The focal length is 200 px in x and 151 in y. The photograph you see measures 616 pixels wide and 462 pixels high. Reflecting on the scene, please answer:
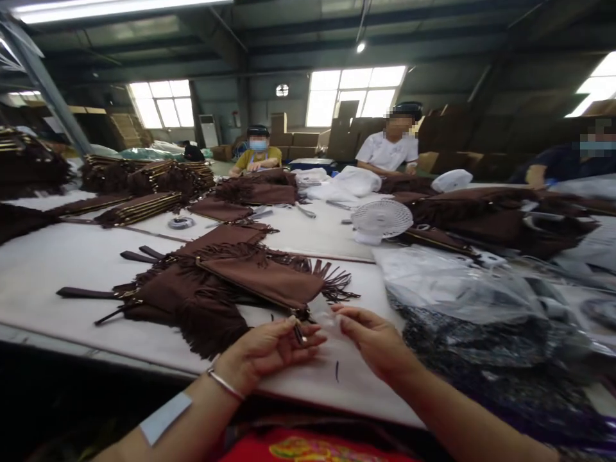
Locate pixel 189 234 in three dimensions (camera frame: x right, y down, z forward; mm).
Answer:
(-452, 20, 687)

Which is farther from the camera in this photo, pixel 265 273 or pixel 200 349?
pixel 265 273

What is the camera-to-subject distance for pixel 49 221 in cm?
68.5

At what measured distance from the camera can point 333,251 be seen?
686 millimetres

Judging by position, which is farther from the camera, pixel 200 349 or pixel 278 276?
pixel 278 276

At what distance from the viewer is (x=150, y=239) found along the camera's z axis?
2.071ft

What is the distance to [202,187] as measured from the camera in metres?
1.11

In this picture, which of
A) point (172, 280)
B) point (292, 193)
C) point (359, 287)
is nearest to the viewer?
point (172, 280)

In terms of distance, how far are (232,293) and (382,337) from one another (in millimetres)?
290

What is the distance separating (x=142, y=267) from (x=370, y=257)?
69.0 centimetres

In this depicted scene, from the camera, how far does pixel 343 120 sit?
5.97m

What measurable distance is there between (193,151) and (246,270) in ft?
23.38

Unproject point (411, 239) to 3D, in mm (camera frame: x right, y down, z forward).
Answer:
(358, 43, 798)

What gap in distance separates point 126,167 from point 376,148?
1777 millimetres

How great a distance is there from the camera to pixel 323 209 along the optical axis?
103.3 centimetres

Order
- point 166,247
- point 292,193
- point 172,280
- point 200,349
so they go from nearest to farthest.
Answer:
point 200,349 → point 172,280 → point 166,247 → point 292,193

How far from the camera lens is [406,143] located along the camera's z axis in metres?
1.66

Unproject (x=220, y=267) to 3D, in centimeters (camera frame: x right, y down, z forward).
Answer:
(-21.5, 11.9, 45.8)

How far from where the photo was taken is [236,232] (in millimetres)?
688

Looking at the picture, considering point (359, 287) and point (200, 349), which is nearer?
point (200, 349)

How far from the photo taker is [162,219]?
2.623ft

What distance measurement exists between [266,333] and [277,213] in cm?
71.0

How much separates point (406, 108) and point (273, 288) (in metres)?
1.78
